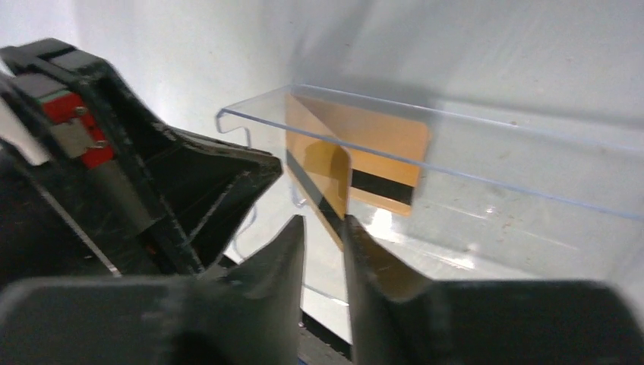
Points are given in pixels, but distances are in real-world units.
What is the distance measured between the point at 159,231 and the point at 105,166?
0.038 metres

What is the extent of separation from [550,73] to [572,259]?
9.8 cm

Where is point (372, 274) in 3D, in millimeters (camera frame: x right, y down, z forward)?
(12, 23, 82)

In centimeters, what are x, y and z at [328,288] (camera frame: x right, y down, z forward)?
(0.3, 8.8, 27.4)

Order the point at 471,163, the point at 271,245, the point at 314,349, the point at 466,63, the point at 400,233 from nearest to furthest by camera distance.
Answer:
the point at 271,245 → the point at 466,63 → the point at 471,163 → the point at 400,233 → the point at 314,349

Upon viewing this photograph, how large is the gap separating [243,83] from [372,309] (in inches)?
7.35

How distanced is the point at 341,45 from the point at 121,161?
0.125m

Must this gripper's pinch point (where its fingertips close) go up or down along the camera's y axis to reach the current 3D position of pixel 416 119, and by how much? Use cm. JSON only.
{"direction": "up", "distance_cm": 5.1}

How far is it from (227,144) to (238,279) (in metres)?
0.105

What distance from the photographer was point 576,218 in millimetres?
160

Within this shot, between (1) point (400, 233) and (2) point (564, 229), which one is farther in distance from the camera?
(1) point (400, 233)

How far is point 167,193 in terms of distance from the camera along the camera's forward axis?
0.135 metres

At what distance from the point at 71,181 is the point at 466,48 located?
0.521 ft

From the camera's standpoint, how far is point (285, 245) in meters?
0.105

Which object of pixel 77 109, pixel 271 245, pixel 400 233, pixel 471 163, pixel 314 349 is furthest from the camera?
pixel 314 349

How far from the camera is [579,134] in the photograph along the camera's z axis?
14.4 centimetres

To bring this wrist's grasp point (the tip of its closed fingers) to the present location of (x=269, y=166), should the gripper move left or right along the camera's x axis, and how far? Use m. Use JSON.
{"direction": "left", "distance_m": 0.031}

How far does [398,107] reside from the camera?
17.6 cm

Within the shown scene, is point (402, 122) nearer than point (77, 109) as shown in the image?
No

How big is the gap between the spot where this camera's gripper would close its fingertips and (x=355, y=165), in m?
0.058

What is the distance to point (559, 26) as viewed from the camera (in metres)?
0.130

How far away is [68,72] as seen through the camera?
0.294ft

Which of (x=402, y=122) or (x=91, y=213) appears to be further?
(x=402, y=122)

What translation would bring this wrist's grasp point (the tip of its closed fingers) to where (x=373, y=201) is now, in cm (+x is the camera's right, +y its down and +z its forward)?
(3.1, -0.6, 5.3)

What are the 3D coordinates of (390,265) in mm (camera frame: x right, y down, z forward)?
(18, 22, 89)

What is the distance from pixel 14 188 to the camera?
9.3 cm

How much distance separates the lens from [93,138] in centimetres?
8.8
